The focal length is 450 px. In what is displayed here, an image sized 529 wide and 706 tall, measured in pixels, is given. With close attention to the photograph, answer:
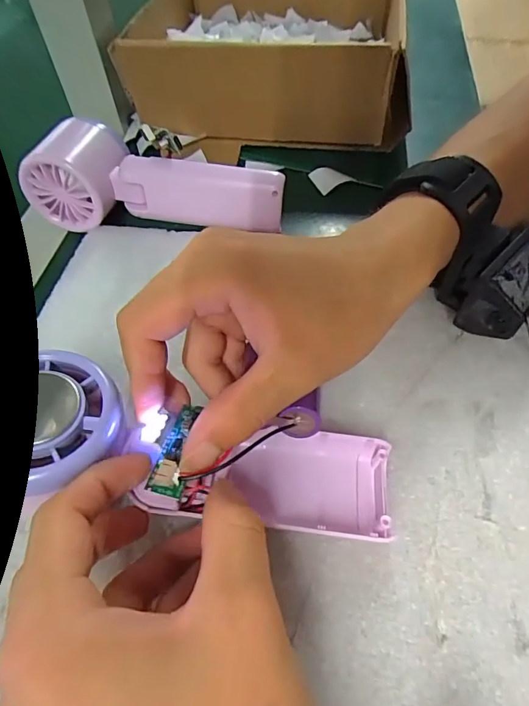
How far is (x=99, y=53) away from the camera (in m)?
0.34

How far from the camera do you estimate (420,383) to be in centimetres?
22.6

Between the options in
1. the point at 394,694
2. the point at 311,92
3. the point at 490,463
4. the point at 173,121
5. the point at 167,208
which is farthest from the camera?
the point at 173,121

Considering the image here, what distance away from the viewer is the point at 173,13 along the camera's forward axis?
41.8 cm

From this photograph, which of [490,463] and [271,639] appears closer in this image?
[271,639]

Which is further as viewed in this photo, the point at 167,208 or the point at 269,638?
the point at 167,208

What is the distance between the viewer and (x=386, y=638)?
6.44 inches

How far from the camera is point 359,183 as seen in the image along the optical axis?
1.087 feet

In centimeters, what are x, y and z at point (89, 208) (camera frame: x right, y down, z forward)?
(-11.4, -9.4, 29.1)

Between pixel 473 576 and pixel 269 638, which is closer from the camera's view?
pixel 269 638

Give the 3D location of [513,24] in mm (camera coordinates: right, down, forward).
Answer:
(418, -552, 751)

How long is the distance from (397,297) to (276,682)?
13.9cm

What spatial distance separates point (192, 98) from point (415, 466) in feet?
1.00

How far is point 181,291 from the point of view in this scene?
0.15m

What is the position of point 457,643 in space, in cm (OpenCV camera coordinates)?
(7.0, 10.5, 16.1)

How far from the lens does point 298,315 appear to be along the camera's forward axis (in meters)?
0.16

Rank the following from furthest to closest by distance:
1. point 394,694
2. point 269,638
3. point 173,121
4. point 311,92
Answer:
point 173,121 > point 311,92 > point 394,694 > point 269,638

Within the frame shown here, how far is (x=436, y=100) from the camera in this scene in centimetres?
39.8

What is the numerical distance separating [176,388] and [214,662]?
106 millimetres

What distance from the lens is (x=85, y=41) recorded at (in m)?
0.33

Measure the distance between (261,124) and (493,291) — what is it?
232mm

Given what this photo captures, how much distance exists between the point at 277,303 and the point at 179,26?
41.0 cm

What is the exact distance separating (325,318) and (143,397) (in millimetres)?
74
